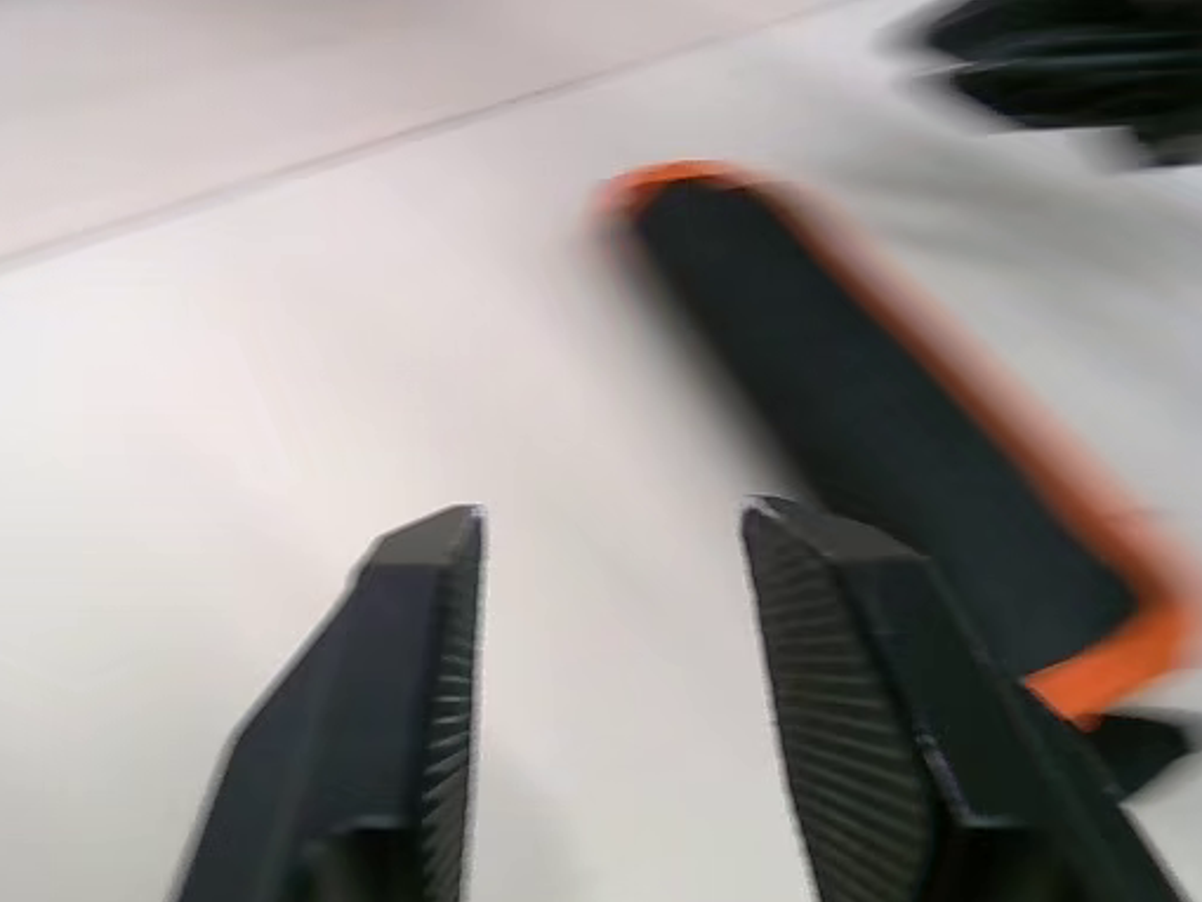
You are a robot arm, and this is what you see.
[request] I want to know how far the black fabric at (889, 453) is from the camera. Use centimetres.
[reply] 20.4 centimetres
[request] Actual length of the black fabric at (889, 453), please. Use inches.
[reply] 5.8 inches
